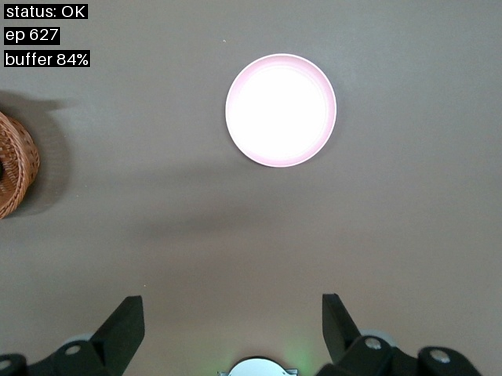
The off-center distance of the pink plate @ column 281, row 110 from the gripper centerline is sixty-six millimetres to the right.
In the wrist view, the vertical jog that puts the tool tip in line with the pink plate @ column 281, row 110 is one hundred fifty-seven millimetres up.
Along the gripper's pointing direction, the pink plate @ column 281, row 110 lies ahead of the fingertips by four hundred four millimetres.
